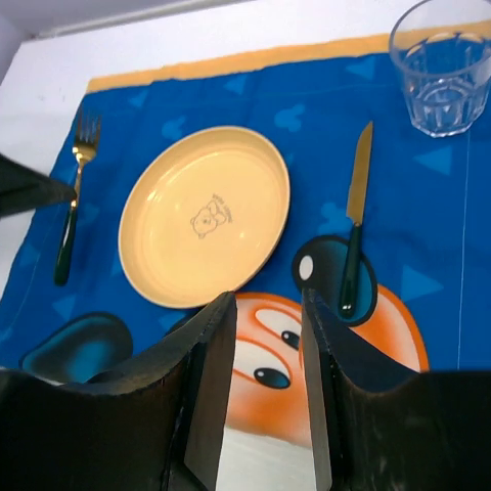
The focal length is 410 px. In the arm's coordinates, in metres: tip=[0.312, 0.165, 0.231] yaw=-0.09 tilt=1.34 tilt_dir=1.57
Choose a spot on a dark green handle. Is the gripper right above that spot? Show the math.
Dark green handle: pixel (352, 266)
Where the gripper would land: (368, 376)
Offset right in the image: about -0.004 m
Offset up in the image: about 0.091 m
Image right, in the arm's axes = (cos(yaw), sin(yaw)) = (cos(-0.09), sin(-0.09)) = (0.996, -0.090)
Image up, in the arm's axes = (-sin(yaw), cos(yaw)) = (0.090, 0.996)
Move = offset right * image right + offset up * image up = -0.004 * (0.996, -0.090) + 0.091 * (0.090, 0.996) = (0.004, 0.091) m
New position = tip + move = (0.312, 0.165) + (0.004, 0.091) = (0.316, 0.256) m
Distance to move = sqrt(0.004^2 + 0.091^2) = 0.091 m
Lined up (within 0.02 m)? 0.091 >= 0.02, so no
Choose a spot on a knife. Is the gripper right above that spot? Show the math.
Knife: pixel (363, 152)
Where the gripper would land: (368, 376)
Offset right in the image: about 0.018 m
Offset up in the image: about 0.204 m
Image right, in the arm's axes = (cos(yaw), sin(yaw)) = (cos(-0.09), sin(-0.09)) = (0.996, -0.090)
Image up, in the arm's axes = (-sin(yaw), cos(yaw)) = (0.090, 0.996)
Move = offset right * image right + offset up * image up = 0.018 * (0.996, -0.090) + 0.204 * (0.090, 0.996) = (0.036, 0.202) m
New position = tip + move = (0.312, 0.165) + (0.036, 0.202) = (0.348, 0.367) m
Distance to move = sqrt(0.036^2 + 0.202^2) = 0.205 m
Lined up (within 0.02 m)? 0.205 >= 0.02, so no
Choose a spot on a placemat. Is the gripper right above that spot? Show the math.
Placemat: pixel (440, 301)
Where the gripper would land: (368, 376)
Offset right in the image: about 0.063 m
Offset up in the image: about 0.053 m
Image right, in the arm's axes = (cos(yaw), sin(yaw)) = (cos(-0.09), sin(-0.09)) = (0.996, -0.090)
Image up, in the arm's axes = (-sin(yaw), cos(yaw)) = (0.090, 0.996)
Move = offset right * image right + offset up * image up = 0.063 * (0.996, -0.090) + 0.053 * (0.090, 0.996) = (0.068, 0.047) m
New position = tip + move = (0.312, 0.165) + (0.068, 0.047) = (0.380, 0.212) m
Distance to move = sqrt(0.068^2 + 0.047^2) = 0.083 m
Lined up (within 0.02 m)? 0.083 >= 0.02, so no
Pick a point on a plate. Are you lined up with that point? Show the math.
Plate: pixel (204, 217)
Where the gripper would land: (368, 376)
Offset right in the image: about -0.154 m
Offset up in the image: about 0.169 m
Image right, in the arm's axes = (cos(yaw), sin(yaw)) = (cos(-0.09), sin(-0.09)) = (0.996, -0.090)
Image up, in the arm's axes = (-sin(yaw), cos(yaw)) = (0.090, 0.996)
Move = offset right * image right + offset up * image up = -0.154 * (0.996, -0.090) + 0.169 * (0.090, 0.996) = (-0.138, 0.182) m
New position = tip + move = (0.312, 0.165) + (-0.138, 0.182) = (0.174, 0.347) m
Distance to move = sqrt((-0.138)^2 + 0.182^2) = 0.228 m
Lined up (within 0.02 m)? 0.228 >= 0.02, so no
